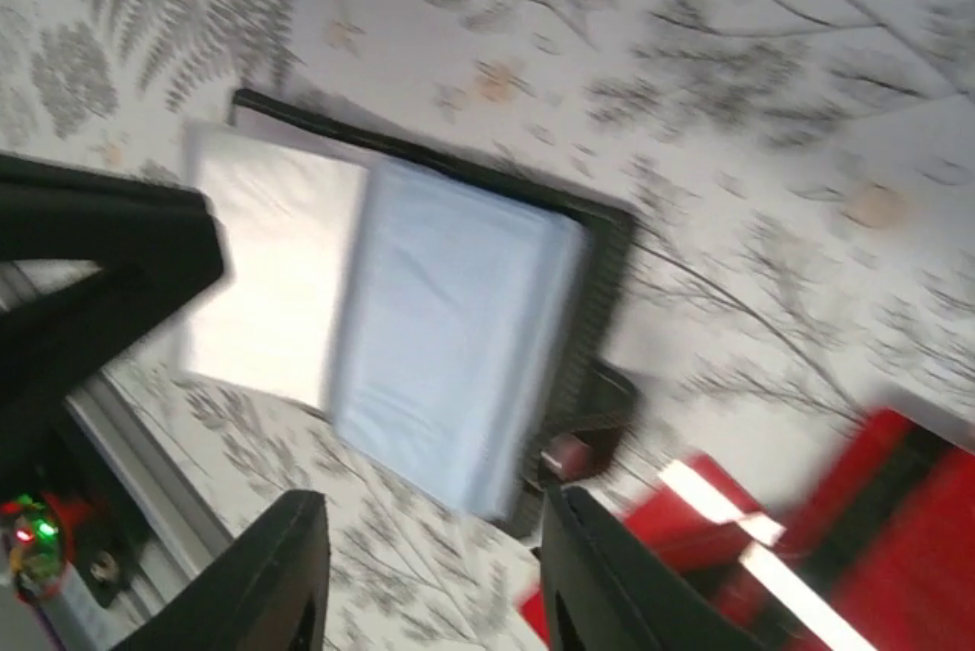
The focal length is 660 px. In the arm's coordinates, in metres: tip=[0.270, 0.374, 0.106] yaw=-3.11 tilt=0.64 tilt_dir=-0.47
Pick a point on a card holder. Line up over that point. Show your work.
Card holder: pixel (591, 399)
Where the gripper would land: (645, 370)
Error right in the image ≈ -0.014 m
Error up in the image ≈ -0.010 m
Image right, in the arm's axes = (cos(yaw), sin(yaw)) = (cos(-3.11), sin(-3.11)) = (-1.000, -0.032)
Image up, in the arm's axes = (-sin(yaw), cos(yaw)) = (0.032, -1.000)
Move = error right · image right + error up · image up = -0.014 · (-1.000, -0.032) + (-0.010) · (0.032, -1.000) = (0.014, 0.010) m
Goal = tip + move = (0.270, 0.374) + (0.014, 0.010) = (0.284, 0.384) m
Length of the move = √(0.014² + 0.010²) = 0.017 m
Already lined up (within 0.02 m)? 0.017 < 0.02, so yes
